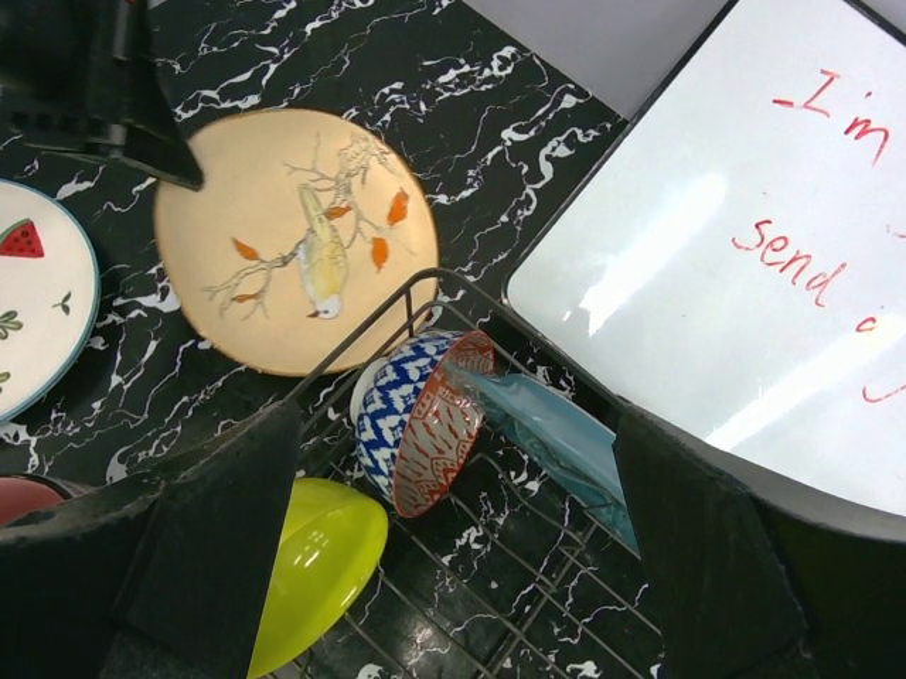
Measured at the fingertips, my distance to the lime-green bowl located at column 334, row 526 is 20.6 centimeters.
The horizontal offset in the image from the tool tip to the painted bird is 9.9 centimeters left.
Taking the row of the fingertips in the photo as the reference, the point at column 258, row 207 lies above it.
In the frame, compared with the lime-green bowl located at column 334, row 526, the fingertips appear higher.
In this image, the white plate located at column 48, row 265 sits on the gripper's left.
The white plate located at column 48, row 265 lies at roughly 40.9 centimeters from the camera.
